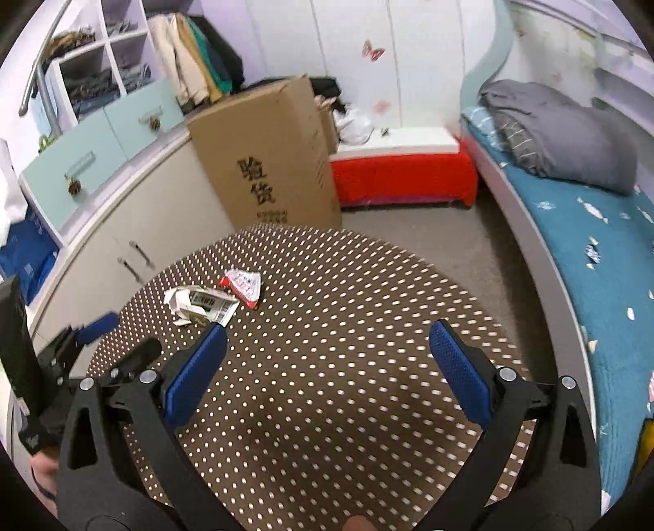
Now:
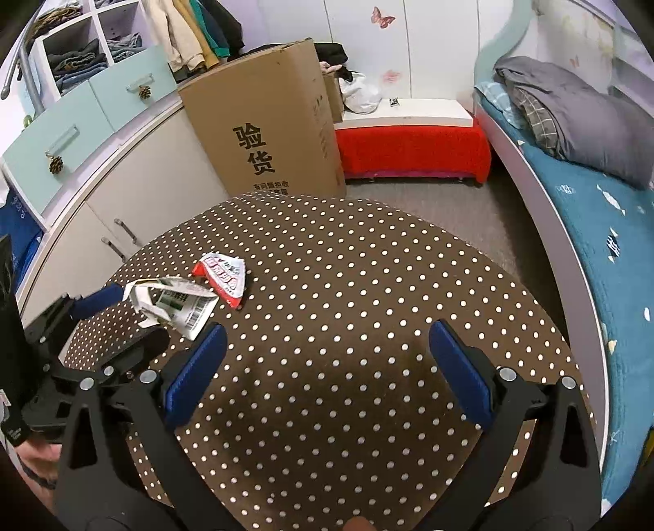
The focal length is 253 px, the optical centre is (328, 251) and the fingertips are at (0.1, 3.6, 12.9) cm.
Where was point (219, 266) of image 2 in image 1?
[239, 278]
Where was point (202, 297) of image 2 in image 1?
[228, 300]
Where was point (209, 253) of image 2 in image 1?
[231, 270]
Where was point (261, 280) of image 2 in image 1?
[272, 288]
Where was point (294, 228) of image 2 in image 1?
[295, 251]
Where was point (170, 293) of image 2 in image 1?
[201, 297]
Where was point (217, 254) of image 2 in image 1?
[237, 270]
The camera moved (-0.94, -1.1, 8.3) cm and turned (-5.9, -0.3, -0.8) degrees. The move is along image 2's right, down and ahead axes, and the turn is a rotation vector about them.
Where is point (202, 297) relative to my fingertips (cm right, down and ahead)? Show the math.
Same point in image 1: (228, 300)
Lens distortion: too large to triangulate
Depth ≈ 18.5 cm
Right of the camera ≈ -10.3 cm
Down from the camera ≈ 3.7 cm
Offset = (right, down, depth) - fingertips = (-10.3, 3.7, 18.5) - (0.1, 3.6, 12.9) = (-10.4, 0.1, 5.6) cm
If I closed now, would that point be between the fingertips? no
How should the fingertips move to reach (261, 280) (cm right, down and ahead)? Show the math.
Same point in image 1: (272, 288)
Lens distortion: small
Without the rotation = (272, 288) rotated by (5.9, 0.3, 0.8) degrees = (274, 261)
Parallax in y = 261 - 280 = -19 px
Pixels from centre = 261 - 251 = 10 px
Depth = (focal length × move down - pixels from centre × move ahead) / parallax = (253 × (-1.1) - 10 × 8.3) / (-19) = (-278.3 - 83) / (-19) = -361.3 / (-19) = 19.0 cm
Right of the camera ≈ -5.2 cm
Down from the camera ≈ 2.2 cm
Offset = (right, down, depth) - fingertips = (-5.2, 2.2, 19.0) - (0.1, 3.6, 12.9) = (-5.3, -1.4, 6.1) cm
If I closed now, would that point be between the fingertips? no
